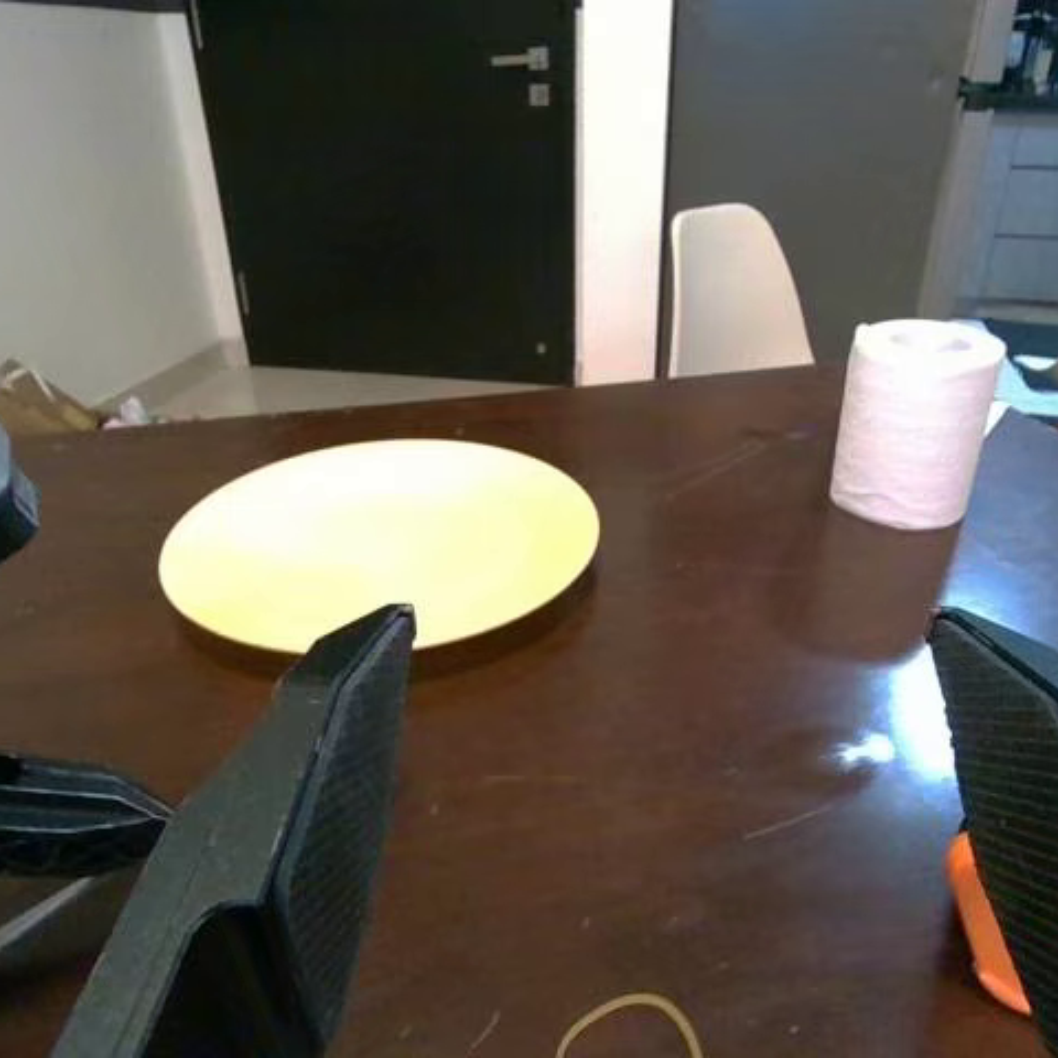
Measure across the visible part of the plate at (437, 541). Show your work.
True span ≈ 21.2 cm
Edge pixels: (161, 552), (599, 536)
Span in the image = √((599 − 161)² + (552 − 536)²) = 438 px
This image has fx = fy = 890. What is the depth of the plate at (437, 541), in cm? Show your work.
Depth = focal length × true span / span in the image = 890 × 21.2 / 438 = 43.1 cm
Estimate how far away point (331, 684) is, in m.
0.082
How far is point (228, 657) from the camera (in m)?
0.379
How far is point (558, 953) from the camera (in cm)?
25.3
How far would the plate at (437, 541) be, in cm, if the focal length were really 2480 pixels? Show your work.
Depth = focal length × true span / span in the image = 2480 × 21.2 / 438 = 120.0 cm
